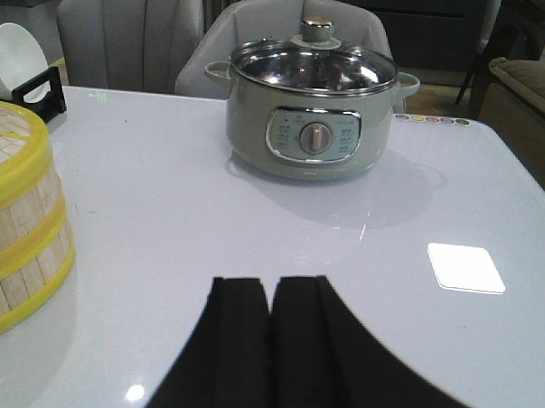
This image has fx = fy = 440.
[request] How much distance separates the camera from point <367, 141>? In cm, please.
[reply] 59.0 cm
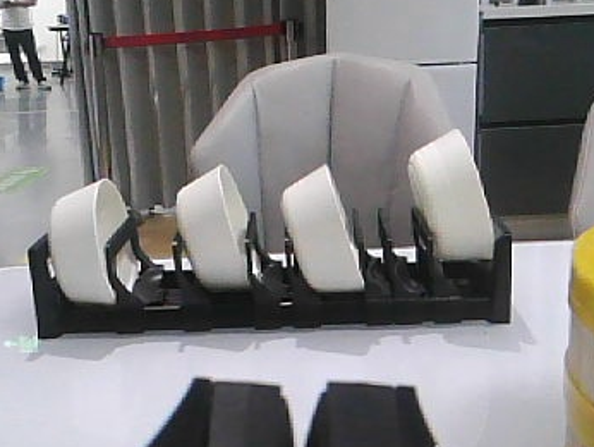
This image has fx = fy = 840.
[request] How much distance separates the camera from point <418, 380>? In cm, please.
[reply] 61.5 cm
